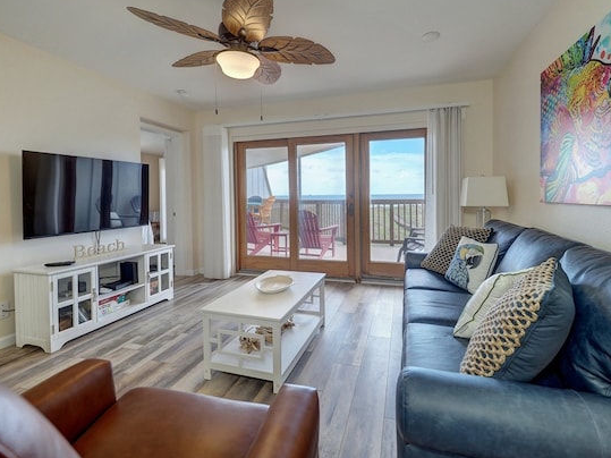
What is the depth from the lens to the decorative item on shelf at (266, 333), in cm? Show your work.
Opposite edges: (239, 346), (293, 318)
True size parallel to the image plane ≈ 40.5 cm
Size in the image = √((293 − 239)² + (346 − 318)²) = 61 px
Focal length ≈ 300 px
Distance = focal length × true size / size in the image = 300 × 40.5 / 61 = 199.2 cm
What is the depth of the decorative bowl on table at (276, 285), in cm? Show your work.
Opposite edges: (256, 288), (293, 280)
True size parallel to the image plane ≈ 28.7 cm
Size in the image = √((293 − 256)² + (288 − 280)²) = 38 px
Distance = focal length × true size / size in the image = 300 × 28.7 / 38 = 226.6 cm
